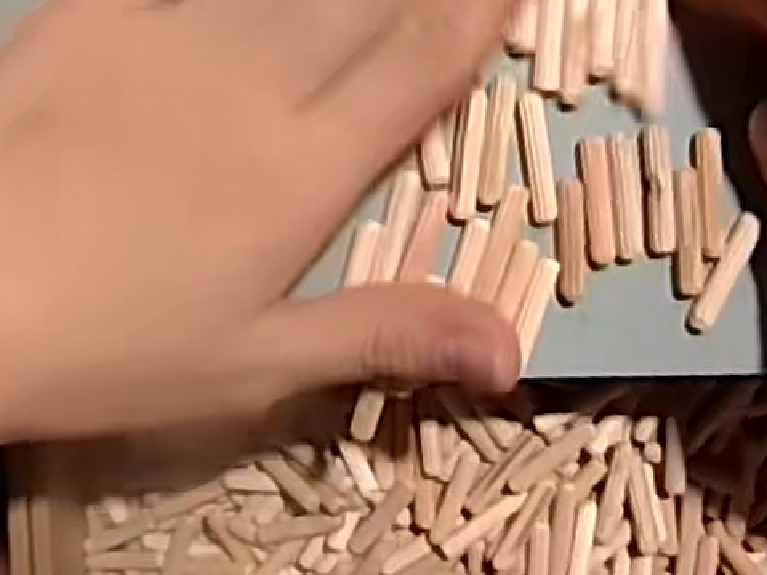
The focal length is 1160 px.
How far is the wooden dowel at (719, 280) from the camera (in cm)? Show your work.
Endpoints: (755, 215), (694, 332)
Physical size: about 3.1 cm
Size in pixels = sqrt((755 - 694)^2 + (332 - 215)^2) = 132 px
Depth = focal length * physical size / size in pixels = 1160 * 3.1 / 132 = 27.2 cm
